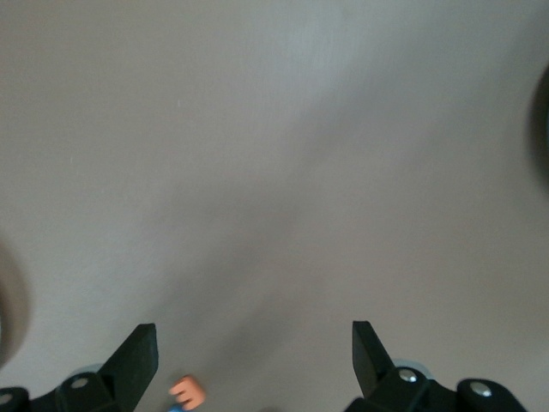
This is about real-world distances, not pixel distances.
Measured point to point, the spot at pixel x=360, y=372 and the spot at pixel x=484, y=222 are 10.0 inches apart.
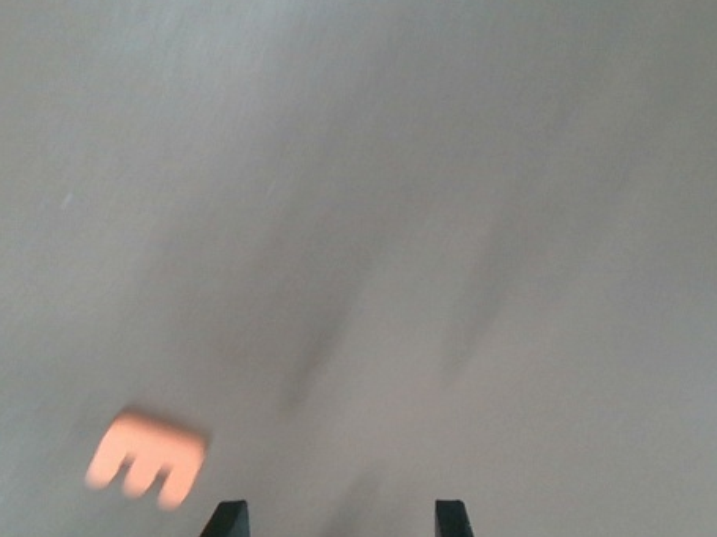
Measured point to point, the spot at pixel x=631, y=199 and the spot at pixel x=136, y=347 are 7.4 inches apart.
